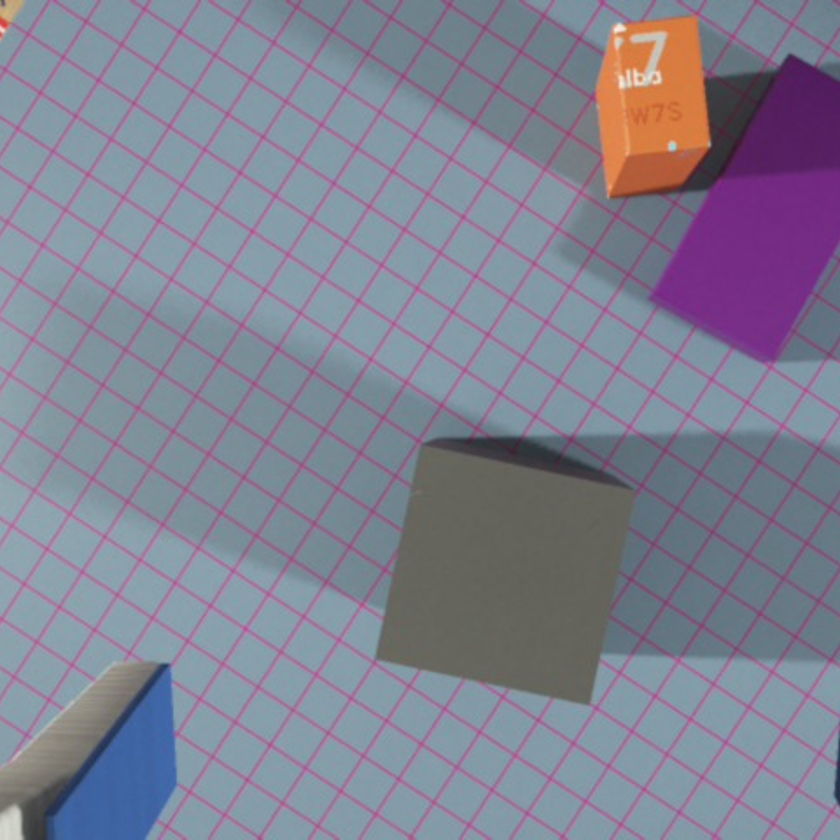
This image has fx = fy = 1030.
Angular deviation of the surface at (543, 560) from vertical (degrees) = 90
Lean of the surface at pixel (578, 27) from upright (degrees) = 90
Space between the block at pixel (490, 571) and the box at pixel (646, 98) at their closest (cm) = 9
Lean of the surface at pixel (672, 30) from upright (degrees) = 90
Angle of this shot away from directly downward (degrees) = 5
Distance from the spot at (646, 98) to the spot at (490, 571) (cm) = 13
